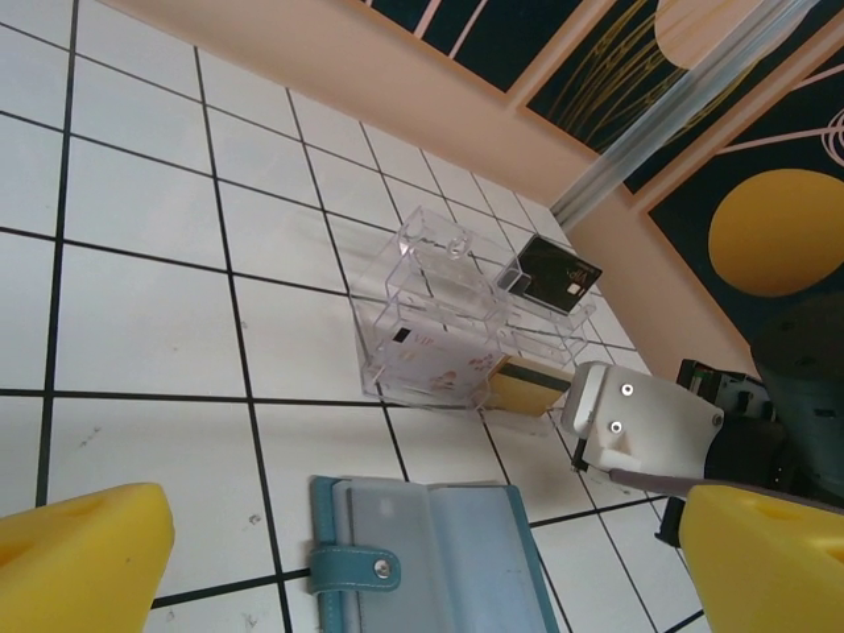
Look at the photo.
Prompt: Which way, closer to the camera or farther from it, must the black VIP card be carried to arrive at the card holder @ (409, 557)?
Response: Closer

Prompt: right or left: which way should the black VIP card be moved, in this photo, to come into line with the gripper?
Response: Left

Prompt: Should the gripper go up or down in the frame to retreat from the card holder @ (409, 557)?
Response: Up

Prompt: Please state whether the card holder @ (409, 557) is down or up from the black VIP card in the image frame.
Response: Down

